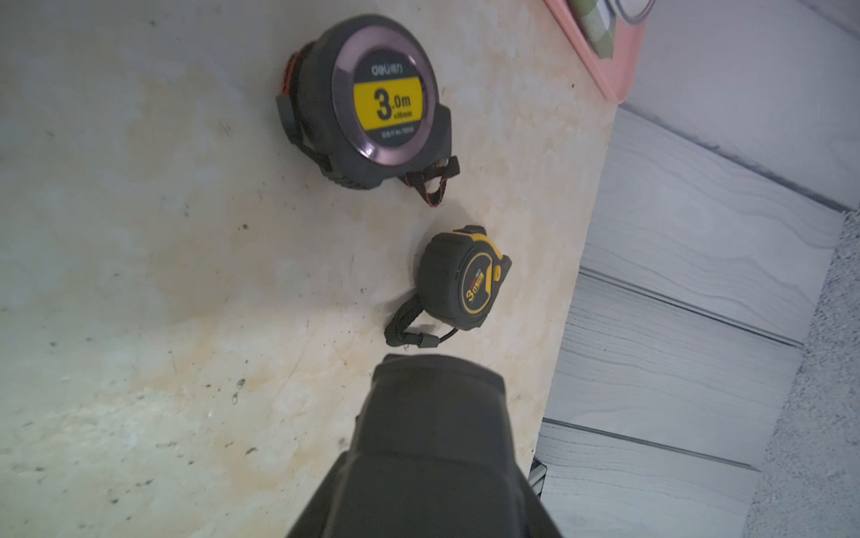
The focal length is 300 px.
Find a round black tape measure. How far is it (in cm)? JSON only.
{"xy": [365, 118], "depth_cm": 11.7}
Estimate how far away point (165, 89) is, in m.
0.105
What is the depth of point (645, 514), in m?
0.377
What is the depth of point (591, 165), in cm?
35.4
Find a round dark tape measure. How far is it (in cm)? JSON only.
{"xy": [464, 267], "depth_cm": 18.1}
